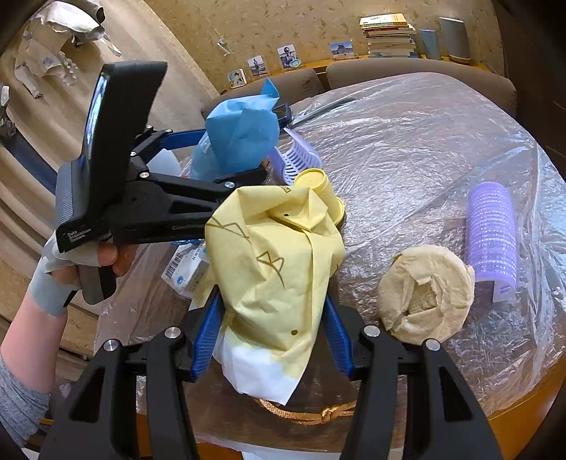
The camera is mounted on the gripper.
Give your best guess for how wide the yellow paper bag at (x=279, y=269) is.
About 5.6 cm

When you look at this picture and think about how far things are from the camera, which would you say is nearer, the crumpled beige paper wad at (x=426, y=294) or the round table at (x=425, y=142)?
The crumpled beige paper wad

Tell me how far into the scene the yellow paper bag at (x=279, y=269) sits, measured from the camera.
About 9.3 cm

